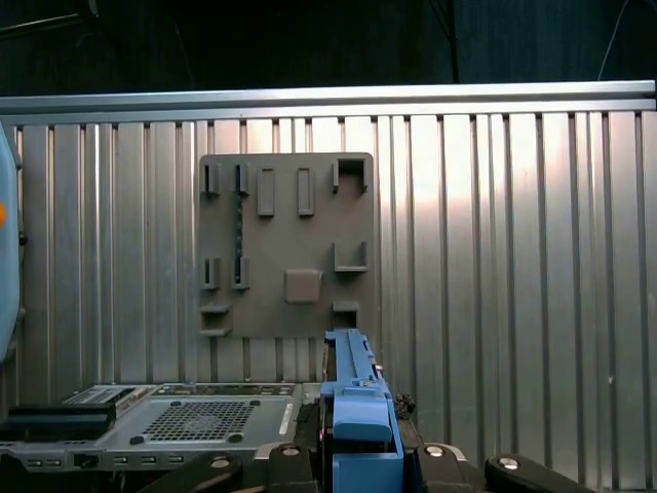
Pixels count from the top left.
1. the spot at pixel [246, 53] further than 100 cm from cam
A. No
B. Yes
B.
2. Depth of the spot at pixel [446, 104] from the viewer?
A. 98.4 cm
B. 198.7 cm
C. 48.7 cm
C.
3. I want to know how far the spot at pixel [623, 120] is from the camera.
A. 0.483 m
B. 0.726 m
A.
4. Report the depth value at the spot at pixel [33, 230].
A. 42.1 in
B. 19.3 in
B.
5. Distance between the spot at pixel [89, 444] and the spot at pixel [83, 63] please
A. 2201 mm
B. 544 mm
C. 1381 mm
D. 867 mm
C.
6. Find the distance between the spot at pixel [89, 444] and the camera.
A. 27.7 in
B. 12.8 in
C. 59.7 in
B.
